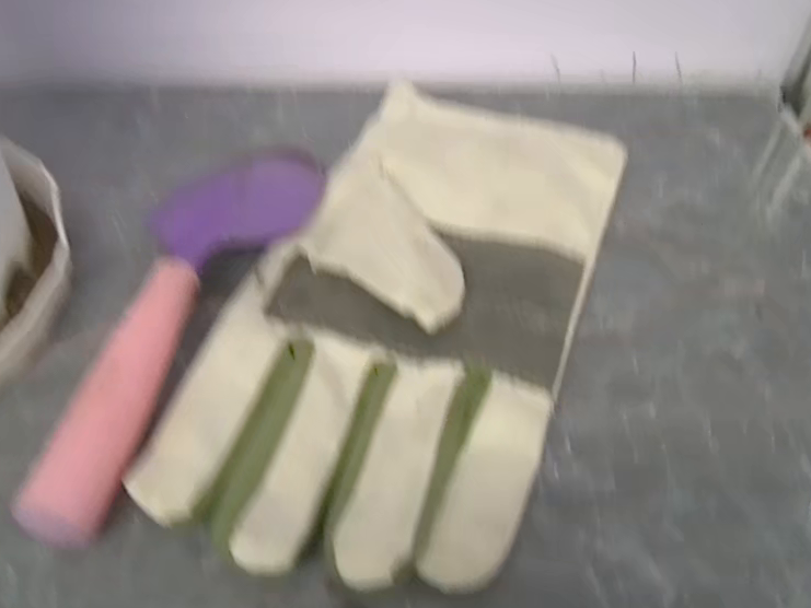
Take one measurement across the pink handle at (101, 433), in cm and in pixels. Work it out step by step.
True span ≈ 10.9 cm
Opposite edges: (43, 539), (193, 271)
Apparent span = √((193 − 43)² + (539 − 271)²) = 307 px
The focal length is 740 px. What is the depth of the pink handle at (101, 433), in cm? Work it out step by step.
Distance = focal length × true span ÷ apparent span = 740 × 10.9 ÷ 307 = 26.3 cm
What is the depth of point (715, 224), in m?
0.36
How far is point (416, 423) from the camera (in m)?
0.27
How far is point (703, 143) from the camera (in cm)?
40.6
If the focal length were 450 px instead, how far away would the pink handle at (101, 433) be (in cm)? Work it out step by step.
Distance = focal length × true span ÷ apparent span = 450 × 10.9 ÷ 307 = 16.0 cm
